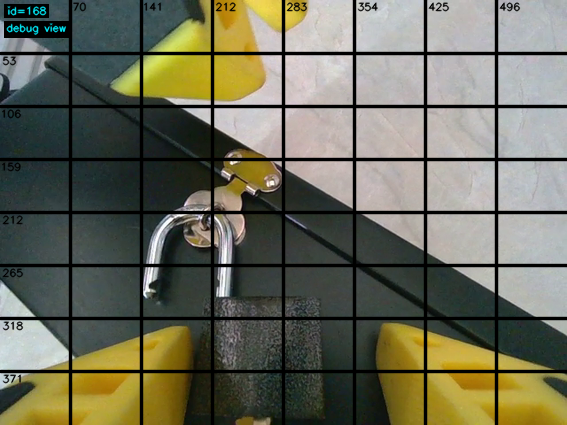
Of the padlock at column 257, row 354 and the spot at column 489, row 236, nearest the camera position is the padlock at column 257, row 354.
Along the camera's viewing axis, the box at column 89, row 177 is 125mm out.
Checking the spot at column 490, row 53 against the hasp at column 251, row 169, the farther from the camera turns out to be the spot at column 490, row 53.
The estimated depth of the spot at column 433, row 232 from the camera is 298mm.
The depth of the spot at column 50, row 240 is 115mm.
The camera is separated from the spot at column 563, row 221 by 297mm.
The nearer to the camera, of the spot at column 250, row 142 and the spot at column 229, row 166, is the spot at column 229, row 166.
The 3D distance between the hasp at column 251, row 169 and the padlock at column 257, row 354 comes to 60mm.
